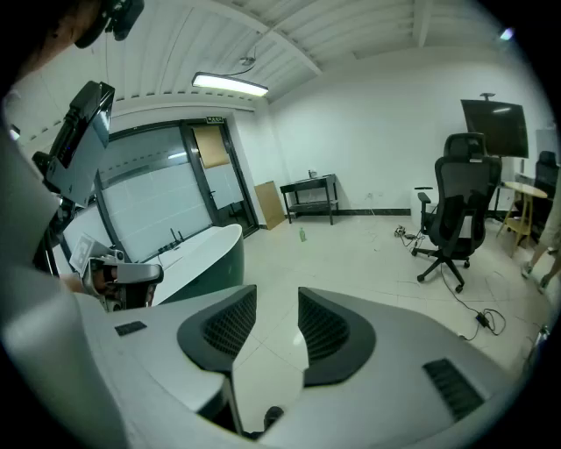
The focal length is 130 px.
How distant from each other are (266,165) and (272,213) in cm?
106.1

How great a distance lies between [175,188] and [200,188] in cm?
40.9

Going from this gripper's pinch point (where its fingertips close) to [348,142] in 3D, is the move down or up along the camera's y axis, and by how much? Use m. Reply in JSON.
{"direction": "up", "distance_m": 1.404}

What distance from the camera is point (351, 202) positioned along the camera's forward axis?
227.9 centimetres

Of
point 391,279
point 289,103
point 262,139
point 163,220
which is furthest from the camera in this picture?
point 262,139

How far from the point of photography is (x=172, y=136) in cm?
160.7

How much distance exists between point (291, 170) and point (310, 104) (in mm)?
1349

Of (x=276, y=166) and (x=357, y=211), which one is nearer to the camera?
(x=357, y=211)

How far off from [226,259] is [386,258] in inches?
62.19

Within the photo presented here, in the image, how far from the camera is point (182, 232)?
6.067 feet

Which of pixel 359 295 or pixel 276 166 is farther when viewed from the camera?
pixel 276 166

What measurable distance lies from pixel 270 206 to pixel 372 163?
2.080 m

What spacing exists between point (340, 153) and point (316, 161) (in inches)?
18.56

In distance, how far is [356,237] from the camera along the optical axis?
1696 mm

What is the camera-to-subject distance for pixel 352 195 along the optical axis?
220.8cm

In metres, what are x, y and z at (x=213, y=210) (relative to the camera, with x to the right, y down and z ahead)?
(-1.208, -0.265, 2.241)

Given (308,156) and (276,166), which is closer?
(308,156)

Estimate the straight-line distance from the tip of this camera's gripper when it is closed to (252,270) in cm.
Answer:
169.7

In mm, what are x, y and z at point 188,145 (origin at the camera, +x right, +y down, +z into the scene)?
(-1561, -1360, 1801)

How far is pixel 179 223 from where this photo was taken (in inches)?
71.14

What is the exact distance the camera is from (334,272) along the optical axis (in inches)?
49.91

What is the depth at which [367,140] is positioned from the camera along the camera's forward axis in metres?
1.644

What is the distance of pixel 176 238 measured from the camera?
5.782 feet

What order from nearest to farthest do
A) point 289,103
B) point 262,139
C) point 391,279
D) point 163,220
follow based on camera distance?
point 391,279
point 163,220
point 289,103
point 262,139

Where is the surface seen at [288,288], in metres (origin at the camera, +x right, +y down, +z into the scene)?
(0.085, 0.633, 1.248)

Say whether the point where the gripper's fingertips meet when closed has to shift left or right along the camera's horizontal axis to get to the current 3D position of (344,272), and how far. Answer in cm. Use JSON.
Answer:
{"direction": "right", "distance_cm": 65.0}

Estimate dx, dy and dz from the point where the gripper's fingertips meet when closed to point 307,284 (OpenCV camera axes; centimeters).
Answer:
(27.2, 53.8, 112.3)
